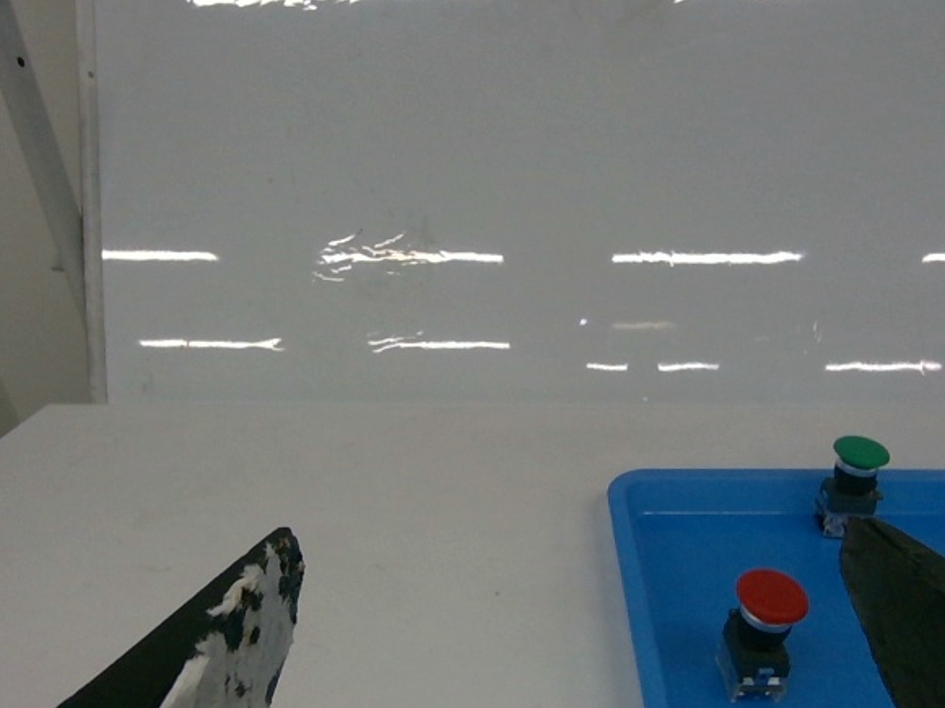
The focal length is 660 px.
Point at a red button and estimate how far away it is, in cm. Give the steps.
Location: (775, 599)
Edge pixels: (739, 596), (805, 596)
Size in the image = 805 - 739 = 66 px
True size ~ 3.7 cm
Depth = focal length * true size / size in the image = 660 * 3.7 / 66 = 37.0 cm
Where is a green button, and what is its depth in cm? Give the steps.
Location: (861, 453)
Edge pixels: (836, 453), (888, 453)
Size in the image = 888 - 836 = 52 px
True size ~ 3.9 cm
Depth = focal length * true size / size in the image = 660 * 3.9 / 52 = 49.5 cm
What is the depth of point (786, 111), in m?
0.680
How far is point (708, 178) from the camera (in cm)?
69.3
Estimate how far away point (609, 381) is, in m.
0.726
